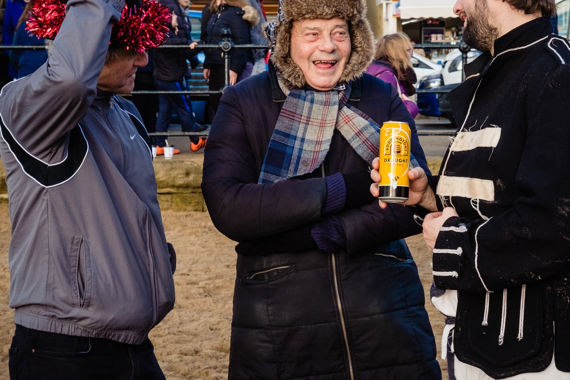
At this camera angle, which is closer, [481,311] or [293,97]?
[481,311]

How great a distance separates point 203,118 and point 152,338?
23.9 ft

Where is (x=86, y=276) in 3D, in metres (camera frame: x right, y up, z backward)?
(-0.51, -0.22, -2.57)

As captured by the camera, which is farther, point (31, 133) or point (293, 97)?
point (293, 97)

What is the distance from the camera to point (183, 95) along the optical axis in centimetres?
889

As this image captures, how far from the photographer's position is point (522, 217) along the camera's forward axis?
6.83ft

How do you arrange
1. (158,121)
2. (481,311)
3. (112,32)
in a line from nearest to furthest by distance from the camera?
(481,311)
(112,32)
(158,121)

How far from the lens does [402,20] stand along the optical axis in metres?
26.7

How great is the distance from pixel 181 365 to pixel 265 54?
555 cm

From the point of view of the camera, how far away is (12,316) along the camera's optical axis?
20.0ft

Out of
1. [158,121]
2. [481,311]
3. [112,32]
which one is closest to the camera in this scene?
[481,311]

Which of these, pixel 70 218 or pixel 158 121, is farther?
pixel 158 121

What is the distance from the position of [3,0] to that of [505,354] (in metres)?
10.3

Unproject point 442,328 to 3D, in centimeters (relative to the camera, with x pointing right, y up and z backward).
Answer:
(96, -84, -583)

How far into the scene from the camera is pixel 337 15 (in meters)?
2.99

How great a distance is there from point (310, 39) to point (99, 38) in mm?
762

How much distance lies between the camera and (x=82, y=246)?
257 cm

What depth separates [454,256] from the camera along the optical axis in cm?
222

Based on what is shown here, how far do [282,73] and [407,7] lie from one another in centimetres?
2411

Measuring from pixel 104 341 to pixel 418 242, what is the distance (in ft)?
18.6

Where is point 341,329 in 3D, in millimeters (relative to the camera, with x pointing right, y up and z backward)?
(163, -399, -2773)

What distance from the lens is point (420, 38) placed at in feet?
89.8

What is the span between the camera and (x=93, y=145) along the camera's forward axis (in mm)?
2676
